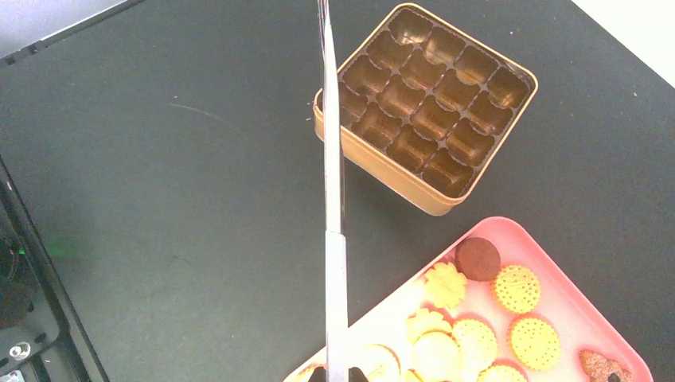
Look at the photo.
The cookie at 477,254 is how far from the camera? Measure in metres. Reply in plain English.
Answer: The camera sees the cookie at 477,254 at a depth of 0.343 m.
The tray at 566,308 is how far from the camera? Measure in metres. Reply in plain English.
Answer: The camera sees the tray at 566,308 at a depth of 0.344 m.
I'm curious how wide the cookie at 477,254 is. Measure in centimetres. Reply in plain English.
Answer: The cookie at 477,254 is roughly 4.6 cm across.
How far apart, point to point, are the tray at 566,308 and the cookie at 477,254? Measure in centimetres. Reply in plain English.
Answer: distance from the tray at 566,308 to the cookie at 477,254 is roughly 10.6 cm
